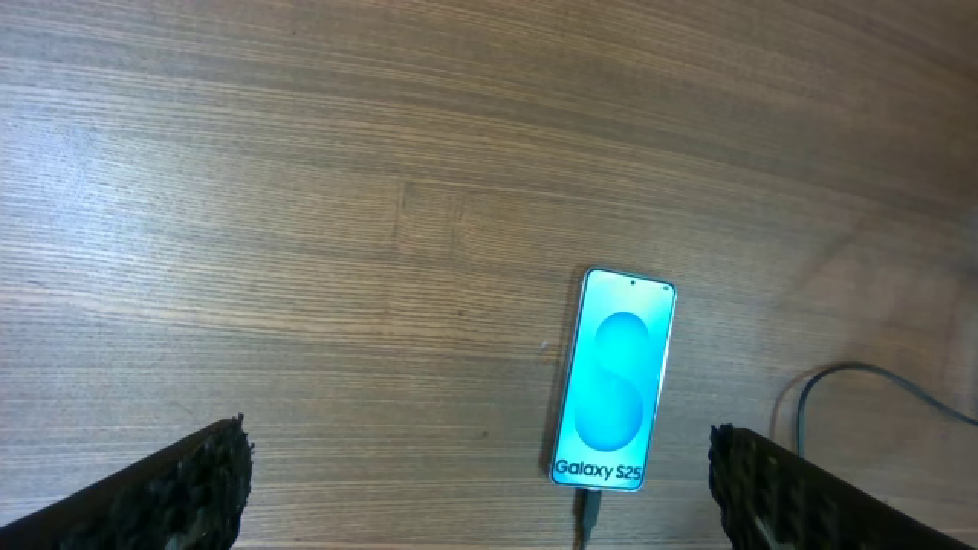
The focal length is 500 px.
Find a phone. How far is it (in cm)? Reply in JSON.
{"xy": [619, 346], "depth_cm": 33.4}
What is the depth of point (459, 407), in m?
0.314
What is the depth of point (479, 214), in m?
0.316
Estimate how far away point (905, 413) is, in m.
0.415
